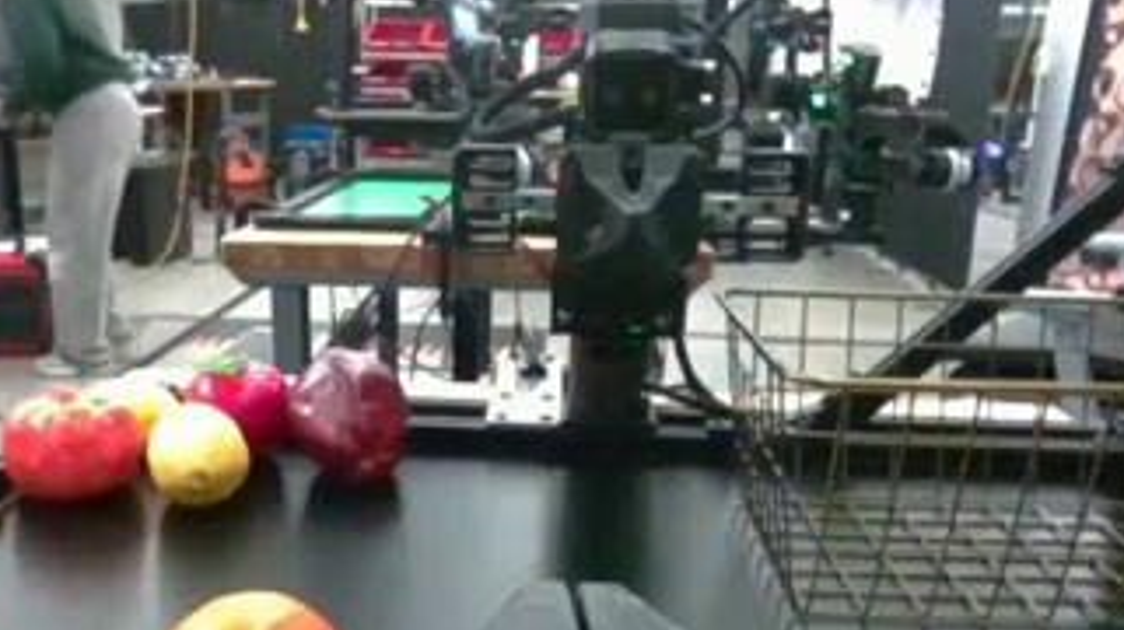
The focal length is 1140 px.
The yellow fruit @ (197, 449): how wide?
Looks like 5.4 cm.
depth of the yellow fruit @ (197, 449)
65.0 cm from the camera.
